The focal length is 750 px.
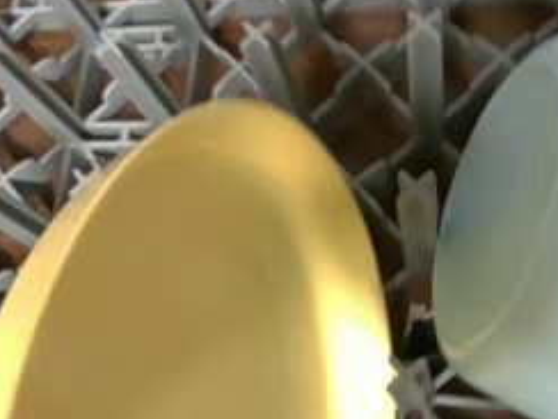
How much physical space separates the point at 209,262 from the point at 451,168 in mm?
145

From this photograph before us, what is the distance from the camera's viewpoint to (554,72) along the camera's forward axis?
7.74 inches

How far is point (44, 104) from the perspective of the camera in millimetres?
325

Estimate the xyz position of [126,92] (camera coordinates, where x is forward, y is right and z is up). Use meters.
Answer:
(0.332, -0.069, 0.053)

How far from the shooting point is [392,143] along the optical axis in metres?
0.32

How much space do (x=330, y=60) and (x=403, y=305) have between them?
4.52 inches

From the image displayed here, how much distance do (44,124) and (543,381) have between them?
23.7cm

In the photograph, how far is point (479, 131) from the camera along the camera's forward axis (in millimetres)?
227

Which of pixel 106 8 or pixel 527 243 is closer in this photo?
pixel 527 243

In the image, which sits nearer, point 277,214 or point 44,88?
point 277,214

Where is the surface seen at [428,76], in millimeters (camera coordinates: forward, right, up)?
(286, 54, 49)

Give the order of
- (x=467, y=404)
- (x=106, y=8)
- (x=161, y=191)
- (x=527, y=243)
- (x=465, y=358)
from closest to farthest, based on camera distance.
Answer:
1. (x=161, y=191)
2. (x=527, y=243)
3. (x=465, y=358)
4. (x=467, y=404)
5. (x=106, y=8)

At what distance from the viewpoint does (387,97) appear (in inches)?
12.67

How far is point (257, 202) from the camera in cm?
20.5

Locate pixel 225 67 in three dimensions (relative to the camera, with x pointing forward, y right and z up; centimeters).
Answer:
(33.9, -2.5, 6.4)

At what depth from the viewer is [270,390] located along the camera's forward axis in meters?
0.21

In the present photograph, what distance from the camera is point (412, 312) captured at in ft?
0.92

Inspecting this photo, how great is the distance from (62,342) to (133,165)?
0.130 feet

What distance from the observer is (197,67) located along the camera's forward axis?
0.33 meters

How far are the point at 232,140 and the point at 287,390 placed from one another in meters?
0.08

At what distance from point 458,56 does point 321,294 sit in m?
0.14

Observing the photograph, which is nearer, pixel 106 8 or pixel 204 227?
pixel 204 227

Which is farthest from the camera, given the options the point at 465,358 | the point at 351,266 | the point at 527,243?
the point at 351,266
